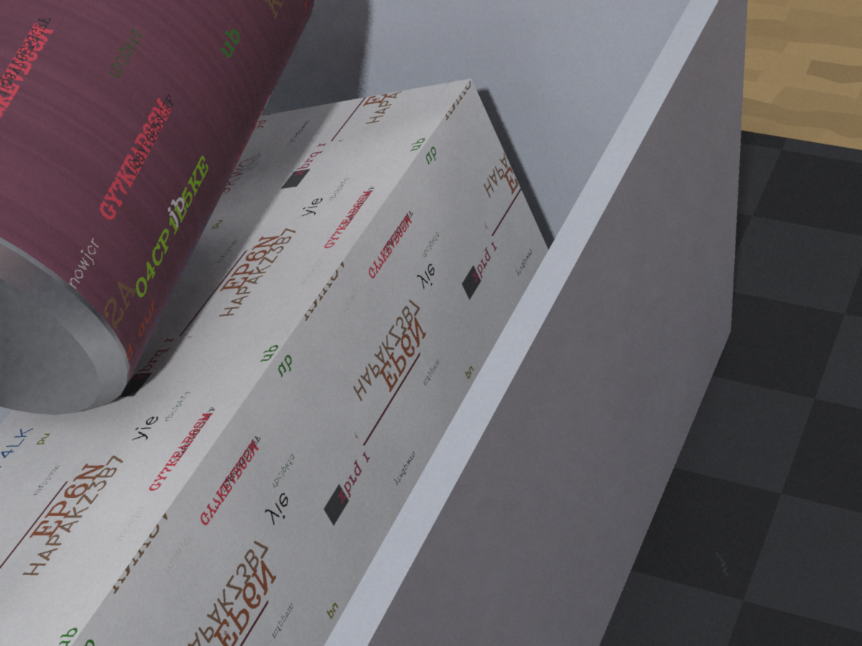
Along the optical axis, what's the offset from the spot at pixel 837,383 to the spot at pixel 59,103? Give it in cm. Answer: -13.1 cm
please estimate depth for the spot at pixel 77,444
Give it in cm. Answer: 32.3 cm
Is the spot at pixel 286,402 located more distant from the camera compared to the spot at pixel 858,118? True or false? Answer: false
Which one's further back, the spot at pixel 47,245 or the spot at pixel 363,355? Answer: the spot at pixel 363,355
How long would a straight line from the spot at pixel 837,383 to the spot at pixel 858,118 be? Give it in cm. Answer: 119.3 cm
